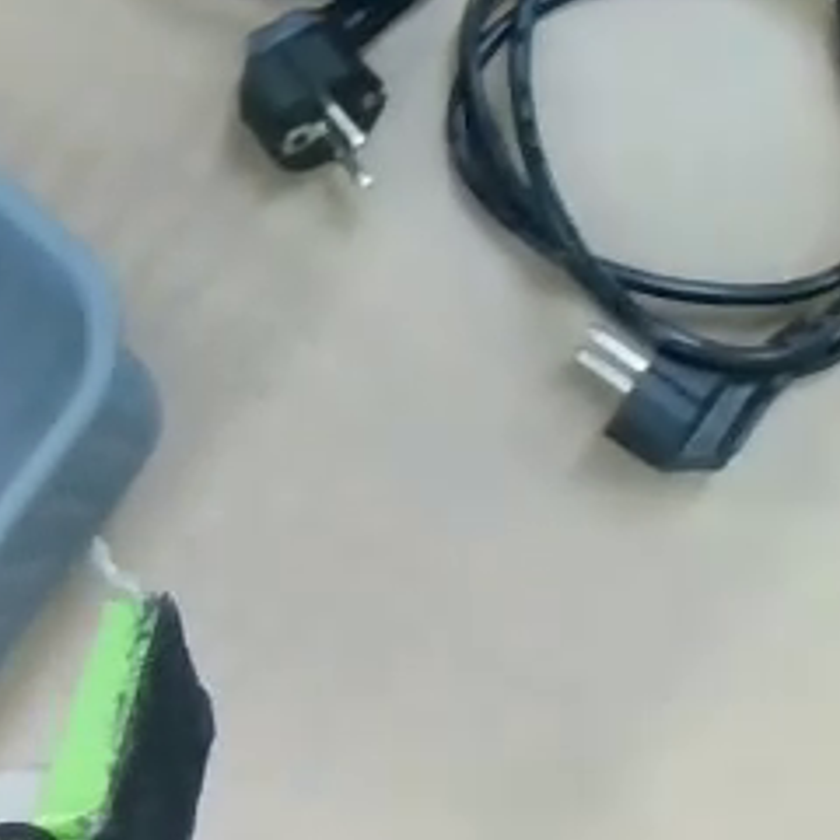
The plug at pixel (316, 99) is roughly 4.1 cm across.
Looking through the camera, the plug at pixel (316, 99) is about 33.9 cm away.
